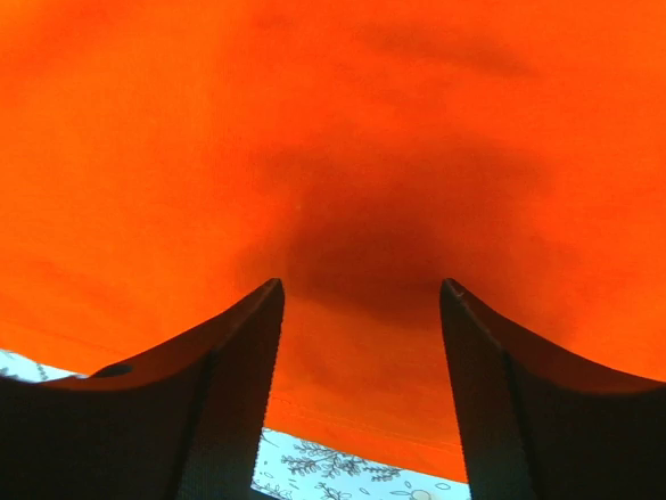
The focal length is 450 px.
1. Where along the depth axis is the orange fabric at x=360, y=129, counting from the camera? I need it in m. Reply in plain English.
It's 0.134 metres away.
